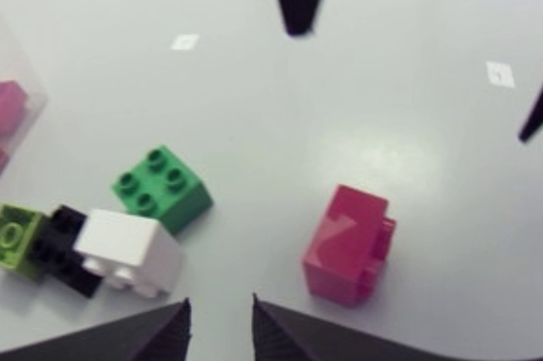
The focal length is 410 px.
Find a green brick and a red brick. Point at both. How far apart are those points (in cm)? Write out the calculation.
Green brick: pixel (161, 188), depth ≈ 17.4 cm
Red brick: pixel (348, 247), depth ≈ 12.6 cm
Offset across the image ≈ 6.9 cm
Depth offset = 17.4 − 12.6 = 4.8 cm
Distance = √(offset across the image² + depth offset²) = √(6.9² + 4.8²) = 8.4 cm
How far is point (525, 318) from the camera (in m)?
0.12
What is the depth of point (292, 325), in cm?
8.0
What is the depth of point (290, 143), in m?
0.19
